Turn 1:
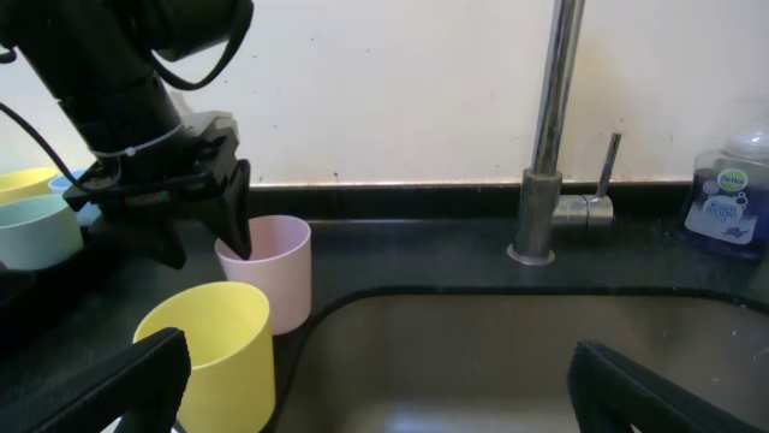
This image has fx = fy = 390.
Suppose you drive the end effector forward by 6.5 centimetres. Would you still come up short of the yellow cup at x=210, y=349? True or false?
true
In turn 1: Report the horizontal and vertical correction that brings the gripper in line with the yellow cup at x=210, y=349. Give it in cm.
left by 11.8 centimetres; down by 12.8 centimetres
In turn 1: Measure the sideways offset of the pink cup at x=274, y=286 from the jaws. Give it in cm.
left by 8.6 centimetres
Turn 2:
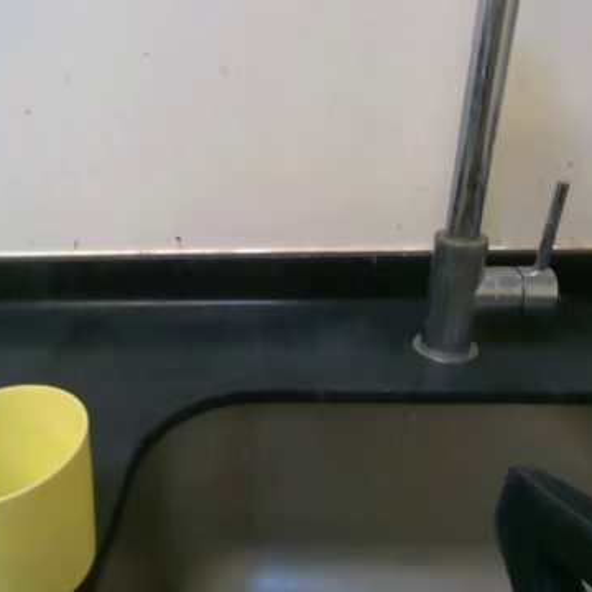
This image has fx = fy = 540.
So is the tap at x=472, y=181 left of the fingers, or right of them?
right
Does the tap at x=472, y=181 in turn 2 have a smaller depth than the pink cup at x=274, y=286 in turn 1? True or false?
false
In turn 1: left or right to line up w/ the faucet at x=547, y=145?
right
